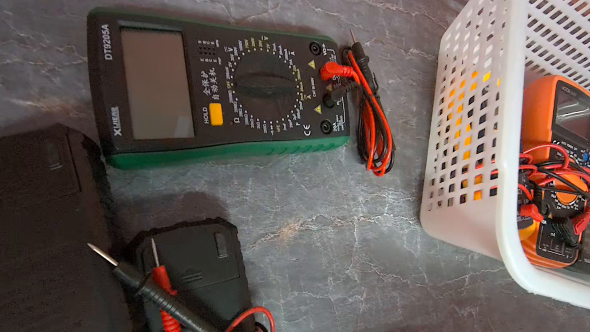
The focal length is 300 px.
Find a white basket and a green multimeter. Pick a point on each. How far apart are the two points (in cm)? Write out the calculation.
White basket: at (564, 12), depth ≈ 27.3 cm
Green multimeter: at (200, 91), depth ≈ 18.7 cm
Gap in the image plane ≈ 32.2 cm
Depth gap = 27.3 - 18.7 = 8.6 cm
Total distance = √(gap in the image plane² + depth gap²) = √(32.2² + 8.6²) = 33.3 cm
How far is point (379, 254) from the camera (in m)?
0.261
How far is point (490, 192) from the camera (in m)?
0.194
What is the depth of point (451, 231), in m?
0.235
